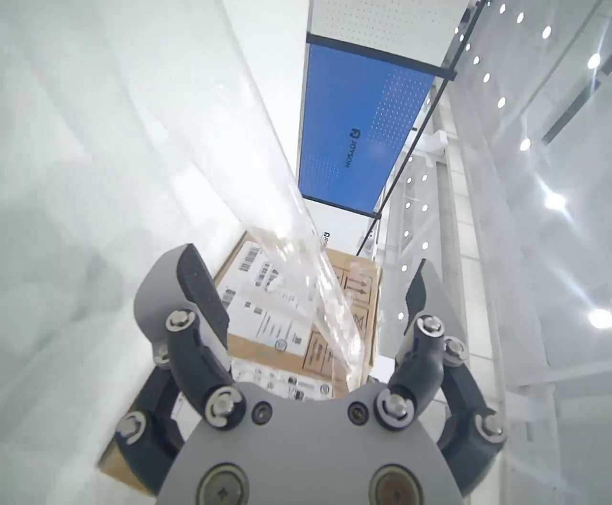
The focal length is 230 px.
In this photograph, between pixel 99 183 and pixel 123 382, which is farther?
pixel 123 382

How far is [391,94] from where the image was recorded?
168.0 centimetres

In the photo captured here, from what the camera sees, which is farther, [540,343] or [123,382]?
[540,343]

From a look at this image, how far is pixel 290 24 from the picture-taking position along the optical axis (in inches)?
8.17

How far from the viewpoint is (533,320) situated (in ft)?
13.259

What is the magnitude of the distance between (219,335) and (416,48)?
6.650 feet

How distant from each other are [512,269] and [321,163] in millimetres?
4930

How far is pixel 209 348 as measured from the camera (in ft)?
0.249

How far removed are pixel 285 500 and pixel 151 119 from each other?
0.152 m

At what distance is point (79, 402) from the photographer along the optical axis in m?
0.110

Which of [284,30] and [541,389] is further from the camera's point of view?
[541,389]

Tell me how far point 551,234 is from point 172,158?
241.61 inches

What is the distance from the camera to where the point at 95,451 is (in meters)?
0.128

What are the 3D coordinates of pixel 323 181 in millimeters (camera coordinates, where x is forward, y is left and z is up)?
(2493, -134, 779)

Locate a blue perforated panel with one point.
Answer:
[359,143]

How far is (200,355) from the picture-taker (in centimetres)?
7.0

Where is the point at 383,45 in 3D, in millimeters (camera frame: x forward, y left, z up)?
(1445, -475, 1385)

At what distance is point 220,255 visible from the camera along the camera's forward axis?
0.229 m
